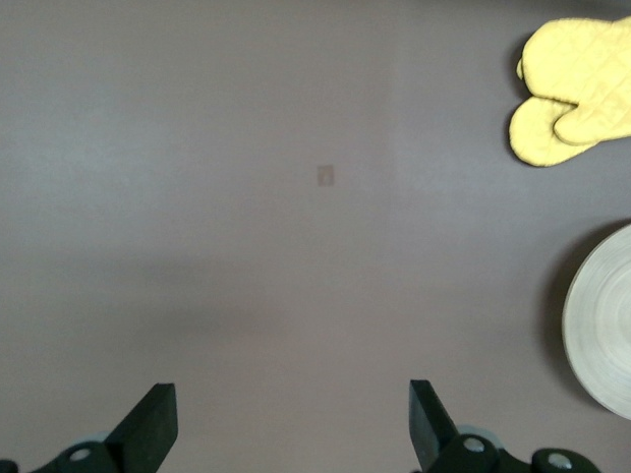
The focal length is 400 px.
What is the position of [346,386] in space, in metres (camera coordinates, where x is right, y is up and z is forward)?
(0.047, -0.226, 0.592)

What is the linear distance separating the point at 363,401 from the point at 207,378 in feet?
0.788

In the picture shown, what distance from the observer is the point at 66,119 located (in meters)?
0.578

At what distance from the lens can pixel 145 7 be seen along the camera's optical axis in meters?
0.565

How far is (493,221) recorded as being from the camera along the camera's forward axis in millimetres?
572

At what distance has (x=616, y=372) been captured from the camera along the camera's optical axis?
1.827ft

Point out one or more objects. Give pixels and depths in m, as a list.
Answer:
- plate (607,317): 0.556 m

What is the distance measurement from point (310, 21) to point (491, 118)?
292 mm

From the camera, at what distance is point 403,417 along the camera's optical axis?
1.945 ft

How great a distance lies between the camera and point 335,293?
0.583 meters

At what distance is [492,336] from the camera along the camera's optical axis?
58.2cm

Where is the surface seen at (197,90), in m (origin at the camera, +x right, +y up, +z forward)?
(-0.170, 0.211, 0.571)

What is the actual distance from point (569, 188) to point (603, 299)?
165mm

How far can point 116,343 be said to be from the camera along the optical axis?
59.8 centimetres

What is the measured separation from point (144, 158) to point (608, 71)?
2.212ft
